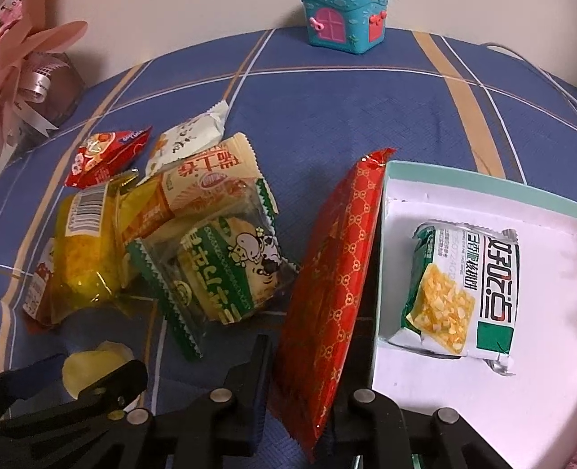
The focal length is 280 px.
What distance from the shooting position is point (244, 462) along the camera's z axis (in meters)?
0.099

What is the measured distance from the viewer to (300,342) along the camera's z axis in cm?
9.2

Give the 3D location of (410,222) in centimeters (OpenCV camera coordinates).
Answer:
(6.7, -0.8, 14.2)

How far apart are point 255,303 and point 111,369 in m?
0.089

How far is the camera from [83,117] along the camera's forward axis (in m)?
0.310

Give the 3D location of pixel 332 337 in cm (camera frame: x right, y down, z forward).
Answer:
(1.3, 3.0, 7.7)

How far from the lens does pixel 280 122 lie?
197 millimetres

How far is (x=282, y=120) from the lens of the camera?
19.9cm

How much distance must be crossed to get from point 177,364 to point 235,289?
0.058 meters

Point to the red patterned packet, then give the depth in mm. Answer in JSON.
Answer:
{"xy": [331, 294], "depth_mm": 83}

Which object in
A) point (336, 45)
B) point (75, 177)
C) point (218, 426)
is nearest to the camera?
point (218, 426)

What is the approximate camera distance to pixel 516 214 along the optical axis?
0.129 m

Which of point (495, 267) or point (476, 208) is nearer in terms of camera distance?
point (495, 267)

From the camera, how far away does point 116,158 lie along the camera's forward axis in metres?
0.182

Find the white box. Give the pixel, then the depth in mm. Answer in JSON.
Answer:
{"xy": [510, 196], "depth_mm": 123}

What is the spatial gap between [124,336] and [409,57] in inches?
14.06

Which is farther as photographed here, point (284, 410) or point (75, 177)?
point (75, 177)

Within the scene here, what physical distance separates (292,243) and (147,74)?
1.179 ft

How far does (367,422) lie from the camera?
0.205 ft
